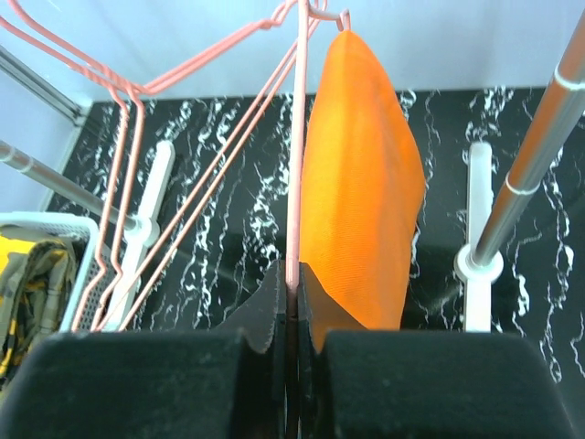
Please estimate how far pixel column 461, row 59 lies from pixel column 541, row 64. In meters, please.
0.116 m

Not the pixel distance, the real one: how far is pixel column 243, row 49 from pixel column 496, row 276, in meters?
0.532 m

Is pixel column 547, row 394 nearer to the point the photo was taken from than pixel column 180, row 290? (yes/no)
yes

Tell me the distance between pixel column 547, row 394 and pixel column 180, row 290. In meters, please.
0.624 m

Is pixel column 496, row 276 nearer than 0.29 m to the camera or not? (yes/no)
no

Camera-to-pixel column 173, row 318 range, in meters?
0.591 m

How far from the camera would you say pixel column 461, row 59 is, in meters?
0.552 m

